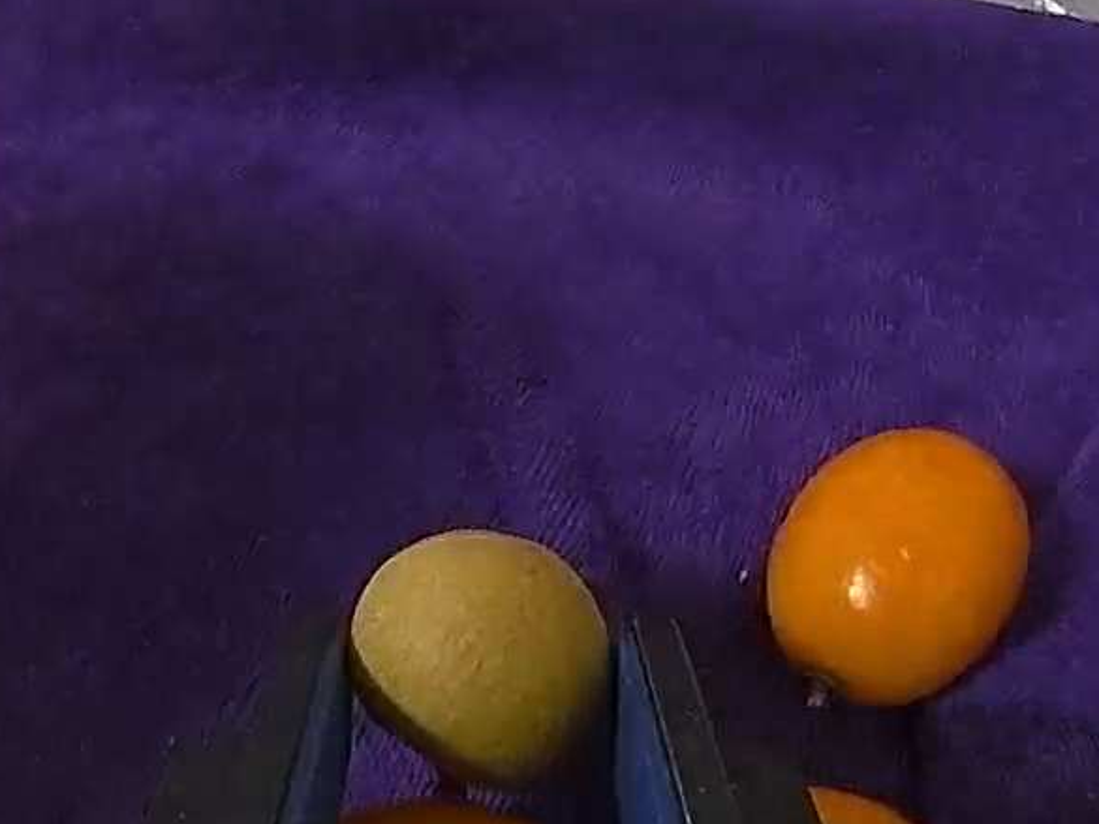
### distance camera the yellow-green fruit
Tell me briefly.
I'd estimate 10.9 cm.

### What's the minimum gripper opening that fits around the yellow-green fruit? Tell me briefly.
Close to 2.7 cm.

